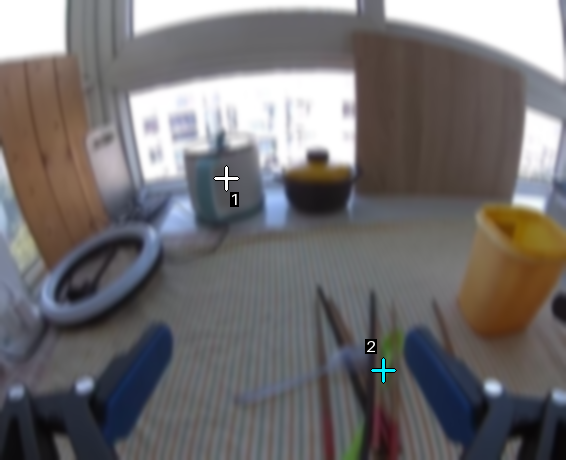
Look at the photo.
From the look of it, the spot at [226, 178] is 512 mm from the camera.
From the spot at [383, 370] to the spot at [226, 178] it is 411 mm.
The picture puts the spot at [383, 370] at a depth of 256 mm.
